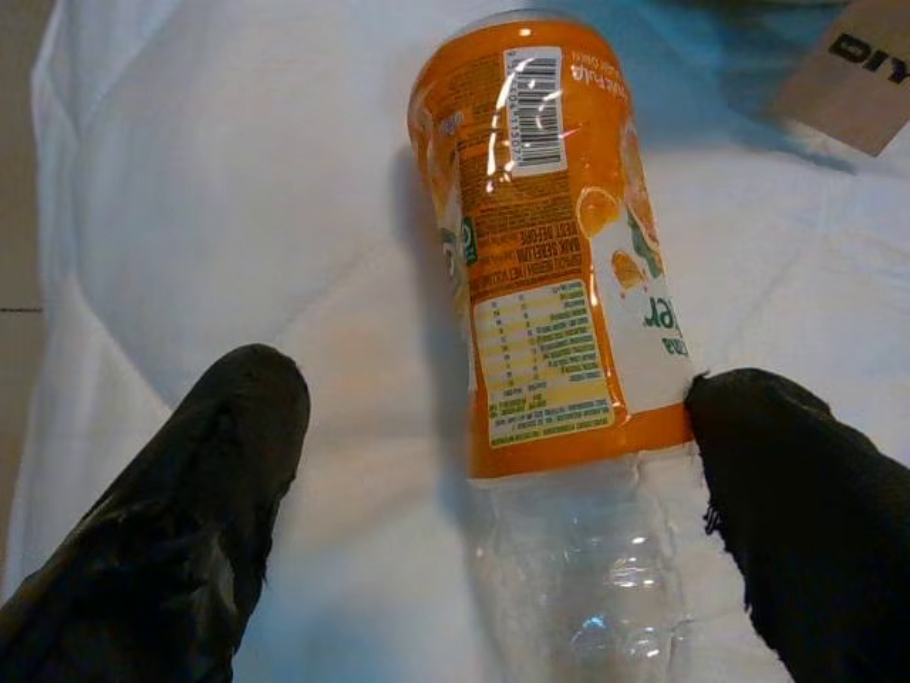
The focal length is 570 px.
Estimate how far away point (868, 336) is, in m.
0.19
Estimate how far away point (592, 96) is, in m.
0.12
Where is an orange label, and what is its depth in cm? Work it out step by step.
Pixel: (519, 117)
Edges: (450, 259), (653, 222)
Span in the image = sqrt((653 - 450)^2 + (259 - 222)^2) = 206 px
Physical span ≈ 4.5 cm
Distance from the camera = focal length * physical span / span in the image = 570 * 4.5 / 206 = 12.5 cm
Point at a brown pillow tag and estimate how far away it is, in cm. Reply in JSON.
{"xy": [848, 91], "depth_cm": 18.2}
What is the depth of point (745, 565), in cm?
8.2
